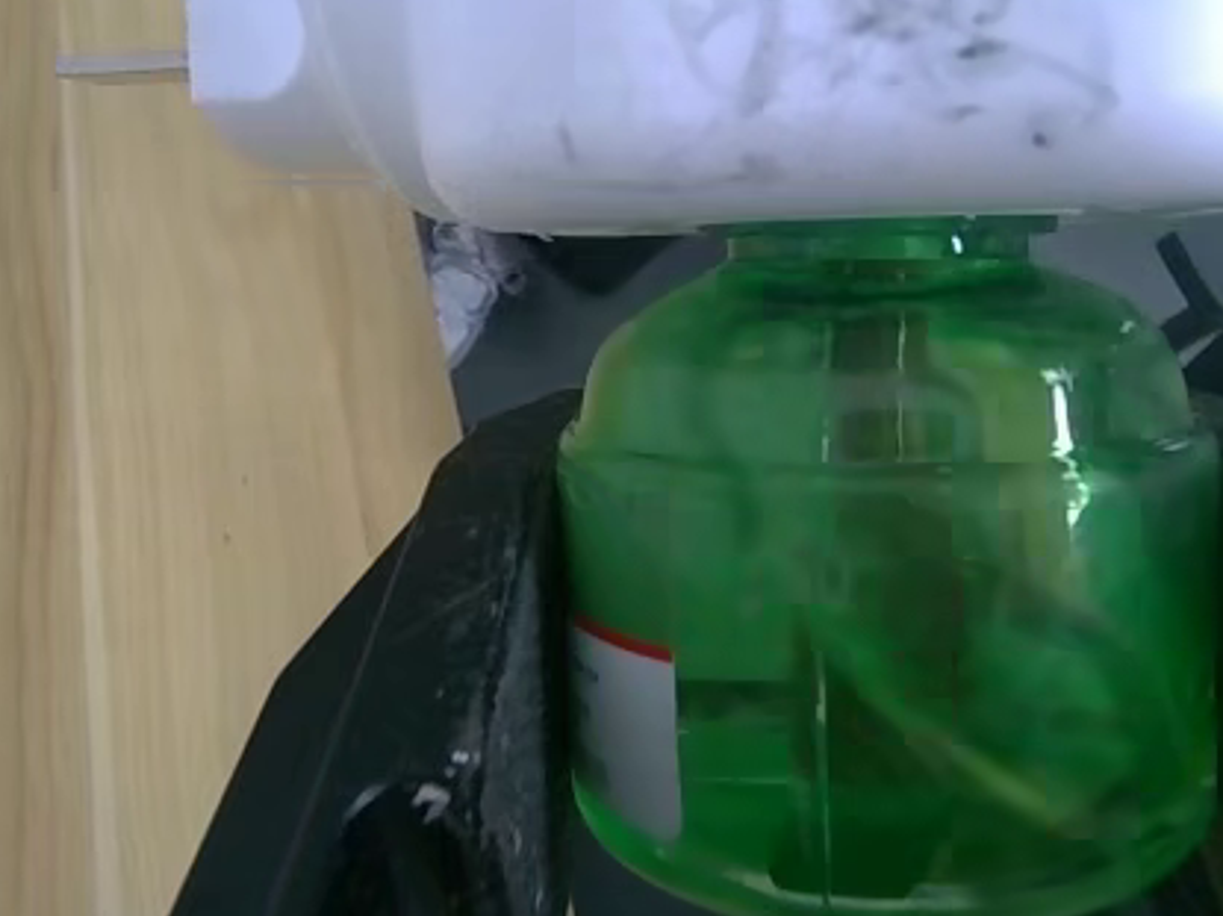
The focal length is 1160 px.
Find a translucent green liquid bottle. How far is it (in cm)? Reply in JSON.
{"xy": [891, 469], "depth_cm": 6.5}
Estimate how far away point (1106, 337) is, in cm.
7.0
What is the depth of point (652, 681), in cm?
7.0
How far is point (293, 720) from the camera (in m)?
0.06
